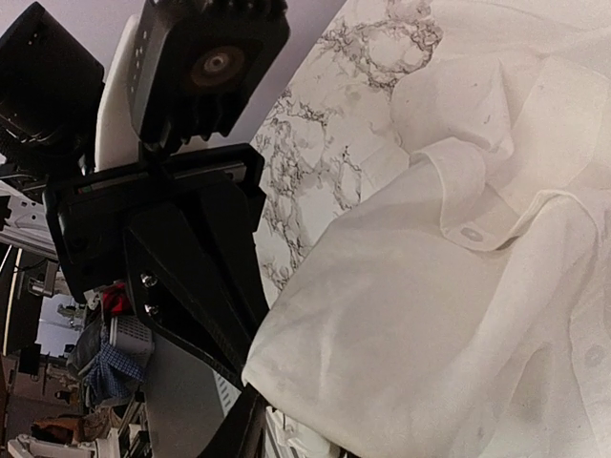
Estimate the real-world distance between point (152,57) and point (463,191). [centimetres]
15.3 cm

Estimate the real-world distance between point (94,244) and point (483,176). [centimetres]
19.7 cm

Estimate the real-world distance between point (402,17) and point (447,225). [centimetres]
33.7 cm

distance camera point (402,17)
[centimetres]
34.6 cm

